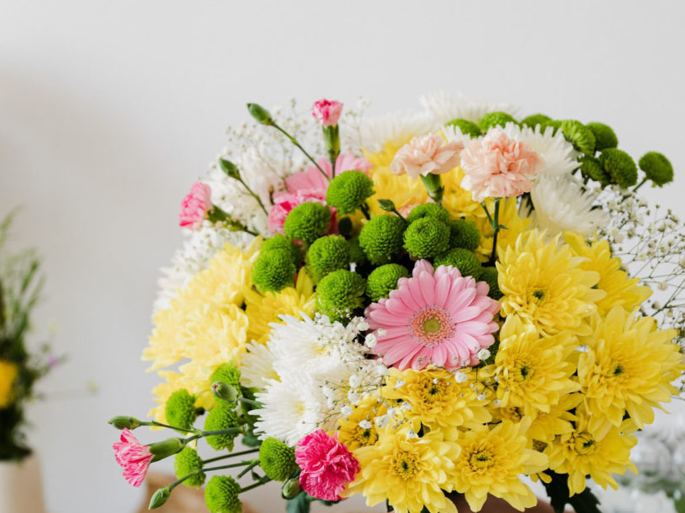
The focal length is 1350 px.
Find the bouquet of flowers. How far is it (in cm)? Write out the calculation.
Pixel: (416, 337)
Endpoints: (119, 427), (682, 251)
Apparent span = √((682 - 119)² + (427 - 251)²) = 590 px
Actual span ≈ 40.3 cm
Distance from the camera = focal length × actual span / apparent span = 1350 × 40.3 / 590 = 92.2 cm
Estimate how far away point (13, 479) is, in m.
1.437
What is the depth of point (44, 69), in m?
1.520
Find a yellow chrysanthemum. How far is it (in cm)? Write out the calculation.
Pixel: (628, 367)
Endpoints: (616, 426), (639, 317)
Apparent span = √((639 - 616)² + (426 - 317)²) = 111 px
Actual span ≈ 7.4 cm
Distance from the camera = focal length × actual span / apparent span = 1350 × 7.4 / 111 = 90.0 cm
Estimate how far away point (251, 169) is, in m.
1.017
